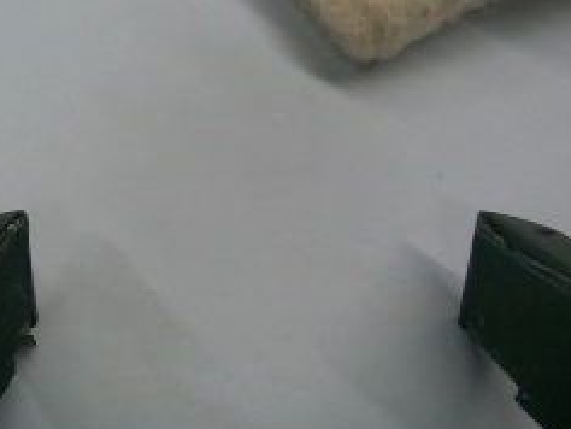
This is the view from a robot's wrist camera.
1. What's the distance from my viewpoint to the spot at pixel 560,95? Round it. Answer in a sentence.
The camera depth at the spot at pixel 560,95 is 6 inches.
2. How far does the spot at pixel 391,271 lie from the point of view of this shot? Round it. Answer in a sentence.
Looking through the camera, the spot at pixel 391,271 is about 4 inches away.
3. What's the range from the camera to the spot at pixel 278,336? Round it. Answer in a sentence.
The camera is separated from the spot at pixel 278,336 by 4 inches.
